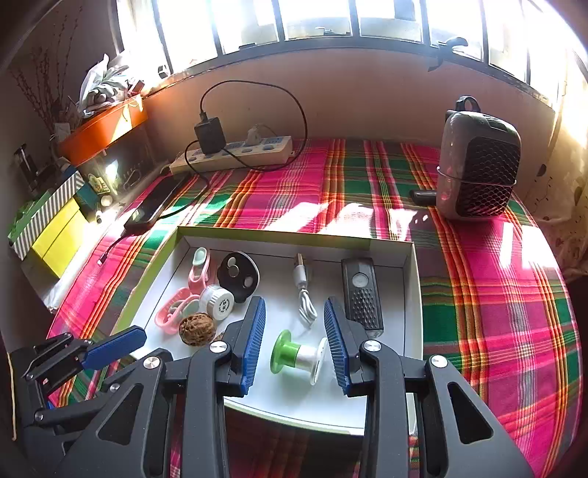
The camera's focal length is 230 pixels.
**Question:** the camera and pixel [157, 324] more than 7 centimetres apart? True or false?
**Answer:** true

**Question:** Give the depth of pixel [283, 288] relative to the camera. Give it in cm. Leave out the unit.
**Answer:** 20.1

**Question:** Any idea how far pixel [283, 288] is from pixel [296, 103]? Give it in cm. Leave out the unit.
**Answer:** 37.7

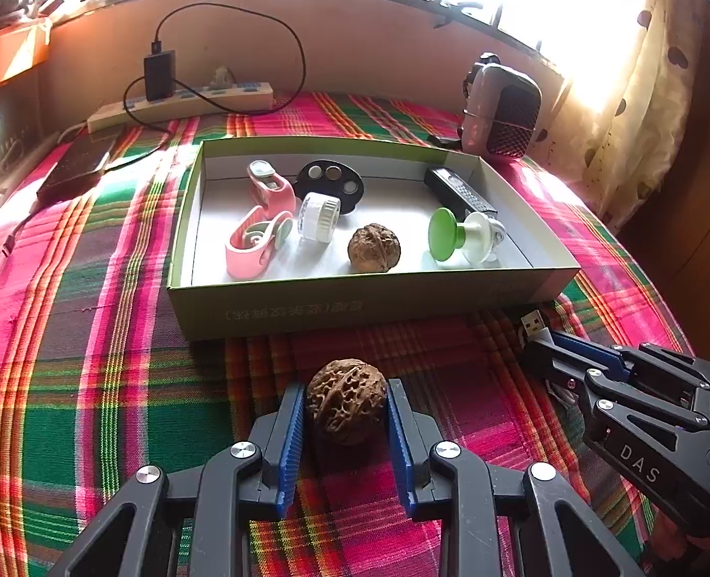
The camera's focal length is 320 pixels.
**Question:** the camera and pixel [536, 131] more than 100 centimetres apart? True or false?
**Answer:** false

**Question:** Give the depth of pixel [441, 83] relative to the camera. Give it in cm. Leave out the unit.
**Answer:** 50.8

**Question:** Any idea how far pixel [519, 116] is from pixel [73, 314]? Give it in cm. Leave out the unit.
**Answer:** 47.0

